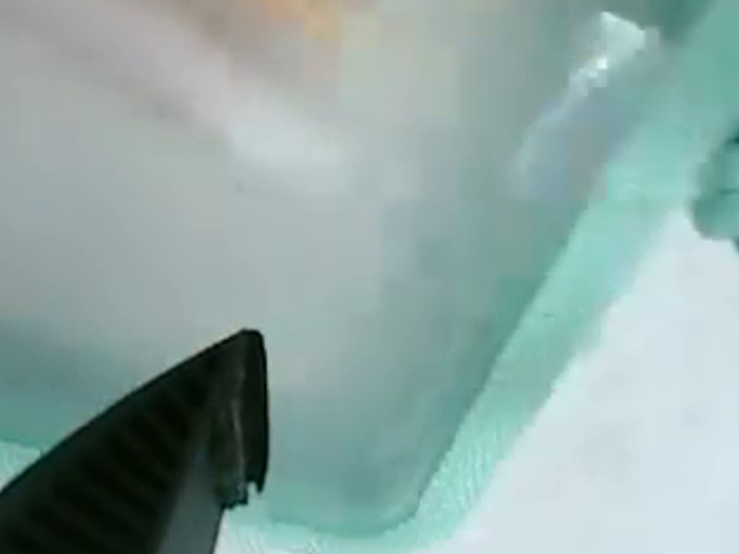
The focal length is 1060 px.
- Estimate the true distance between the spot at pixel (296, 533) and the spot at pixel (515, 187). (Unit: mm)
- 73 mm
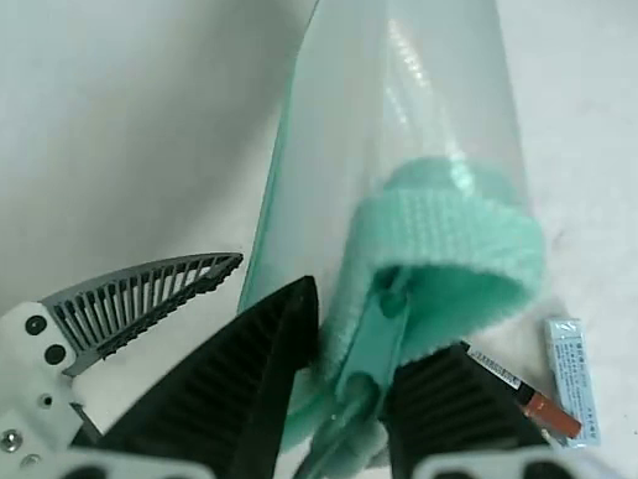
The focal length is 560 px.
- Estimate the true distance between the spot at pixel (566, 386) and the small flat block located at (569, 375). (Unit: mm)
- 5 mm
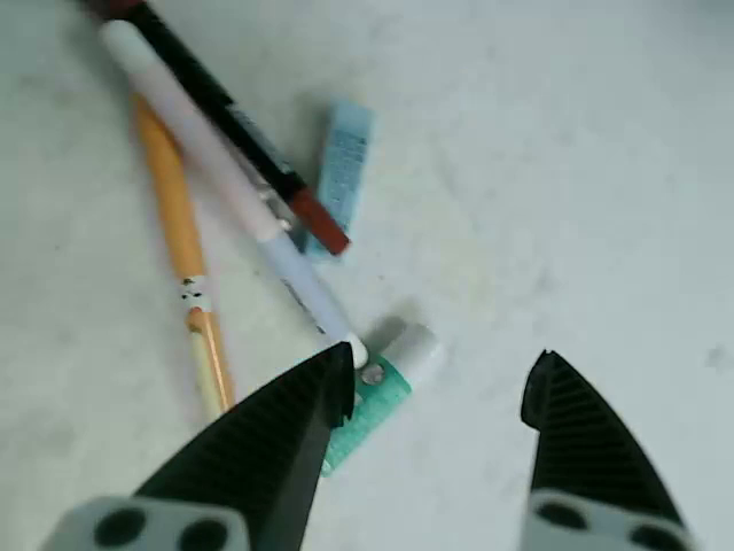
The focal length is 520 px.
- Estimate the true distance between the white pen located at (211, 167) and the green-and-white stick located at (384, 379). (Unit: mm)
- 100 mm
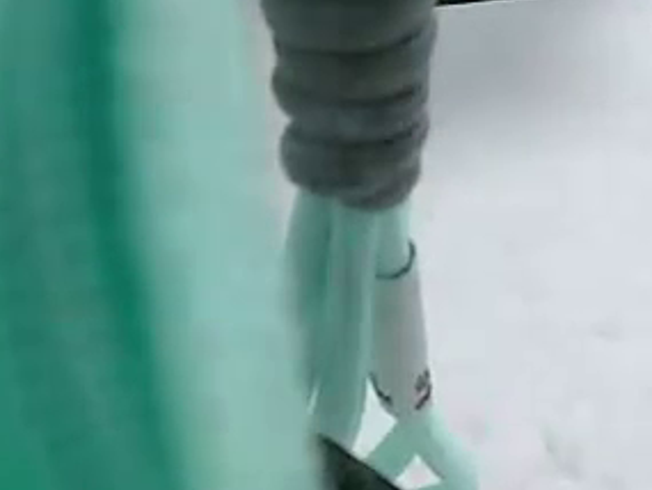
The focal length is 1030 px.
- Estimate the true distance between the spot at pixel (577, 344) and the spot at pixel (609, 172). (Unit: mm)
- 89 mm
